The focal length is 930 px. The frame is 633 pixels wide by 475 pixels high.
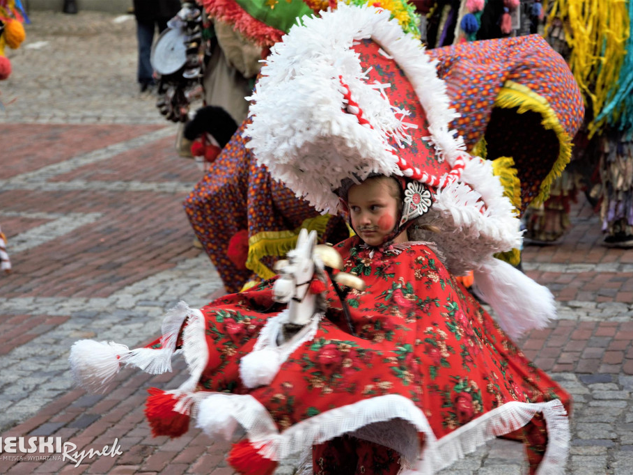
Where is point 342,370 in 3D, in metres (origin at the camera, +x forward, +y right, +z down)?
(2.47, 0.07, 0.35)

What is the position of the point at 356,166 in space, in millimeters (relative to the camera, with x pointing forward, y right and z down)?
(2698, 115, -207)

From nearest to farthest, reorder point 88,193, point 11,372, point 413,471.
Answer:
1. point 413,471
2. point 11,372
3. point 88,193

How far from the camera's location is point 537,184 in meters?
3.78

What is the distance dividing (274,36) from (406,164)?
173 centimetres

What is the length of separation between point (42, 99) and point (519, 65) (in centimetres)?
1201

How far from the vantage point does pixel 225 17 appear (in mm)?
4421

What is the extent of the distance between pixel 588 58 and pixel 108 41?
1411 centimetres

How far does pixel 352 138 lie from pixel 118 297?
4096 mm

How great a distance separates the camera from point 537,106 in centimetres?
360

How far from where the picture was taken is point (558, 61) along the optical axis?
384 cm

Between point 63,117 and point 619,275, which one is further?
point 63,117

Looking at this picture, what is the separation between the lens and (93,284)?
666 centimetres

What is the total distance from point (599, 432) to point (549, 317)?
97 cm

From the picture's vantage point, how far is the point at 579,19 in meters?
6.24

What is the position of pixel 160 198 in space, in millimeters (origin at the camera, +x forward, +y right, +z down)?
(9100, -1523, -384)

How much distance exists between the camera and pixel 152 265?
7.10 m

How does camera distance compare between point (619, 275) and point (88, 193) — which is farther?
point (88, 193)

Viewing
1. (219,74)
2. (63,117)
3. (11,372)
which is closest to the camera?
(11,372)

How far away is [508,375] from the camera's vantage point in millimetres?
2953

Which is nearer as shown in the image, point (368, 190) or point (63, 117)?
point (368, 190)

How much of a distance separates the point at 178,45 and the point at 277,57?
4305mm

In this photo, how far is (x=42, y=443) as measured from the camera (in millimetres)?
4178
